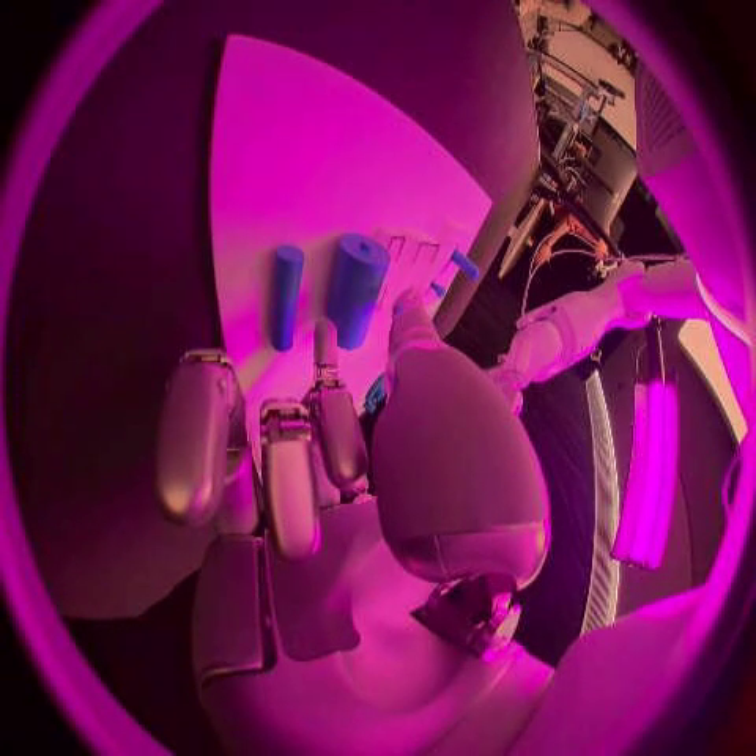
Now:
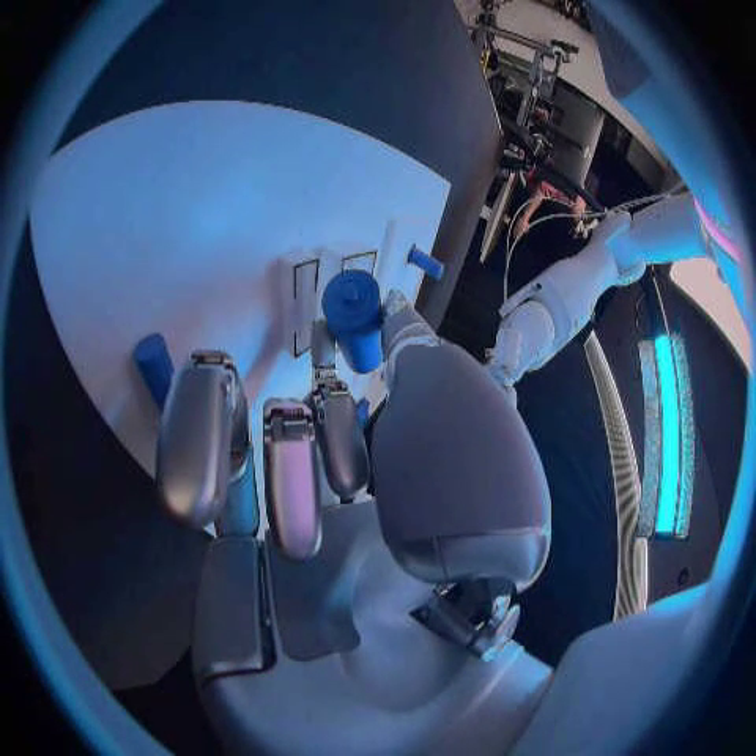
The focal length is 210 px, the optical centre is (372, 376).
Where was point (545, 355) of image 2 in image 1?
[551, 370]
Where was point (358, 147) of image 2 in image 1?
[441, 160]
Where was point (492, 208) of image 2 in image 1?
[518, 229]
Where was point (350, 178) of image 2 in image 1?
[431, 183]
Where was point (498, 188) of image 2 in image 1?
[527, 211]
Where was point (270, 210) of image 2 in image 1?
[383, 188]
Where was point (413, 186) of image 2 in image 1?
[466, 199]
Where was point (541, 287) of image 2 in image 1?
[555, 310]
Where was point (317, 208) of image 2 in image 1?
[408, 198]
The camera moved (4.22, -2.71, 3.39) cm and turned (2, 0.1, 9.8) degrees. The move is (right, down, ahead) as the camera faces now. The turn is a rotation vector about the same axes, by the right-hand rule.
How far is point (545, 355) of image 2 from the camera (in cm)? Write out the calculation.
Same point in image 1: (551, 370)
Lens distortion: too large to triangulate
Estimated depth ~ 27.4 cm
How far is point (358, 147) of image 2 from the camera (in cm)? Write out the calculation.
Same point in image 1: (441, 160)
Lens distortion: too large to triangulate
Estimated depth ~ 10.7 cm
